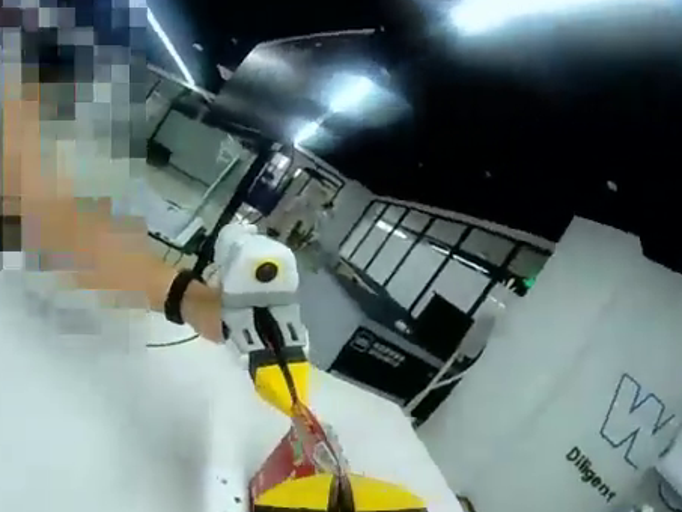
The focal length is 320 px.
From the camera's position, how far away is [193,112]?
481.8 centimetres

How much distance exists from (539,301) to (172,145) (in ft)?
18.921

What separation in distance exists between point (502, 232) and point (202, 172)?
4.832m

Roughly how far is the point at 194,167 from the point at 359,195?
3.380m

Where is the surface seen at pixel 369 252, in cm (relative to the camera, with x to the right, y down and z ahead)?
(54.8, -7.6, 614.1)

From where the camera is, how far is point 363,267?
19.989 feet

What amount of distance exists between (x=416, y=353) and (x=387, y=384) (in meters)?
0.346

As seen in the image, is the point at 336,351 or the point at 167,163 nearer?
the point at 336,351

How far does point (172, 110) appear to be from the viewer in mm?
4693

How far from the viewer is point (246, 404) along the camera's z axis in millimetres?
522

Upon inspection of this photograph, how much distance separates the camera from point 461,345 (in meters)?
2.170

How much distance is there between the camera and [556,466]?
4.818ft

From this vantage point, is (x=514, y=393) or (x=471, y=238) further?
(x=471, y=238)

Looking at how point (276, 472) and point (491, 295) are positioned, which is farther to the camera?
point (491, 295)

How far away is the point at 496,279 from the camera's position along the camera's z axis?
11.865 ft

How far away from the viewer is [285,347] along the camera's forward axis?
0.282 meters

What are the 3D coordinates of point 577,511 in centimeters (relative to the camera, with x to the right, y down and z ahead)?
(158.9, 152.6, 111.4)
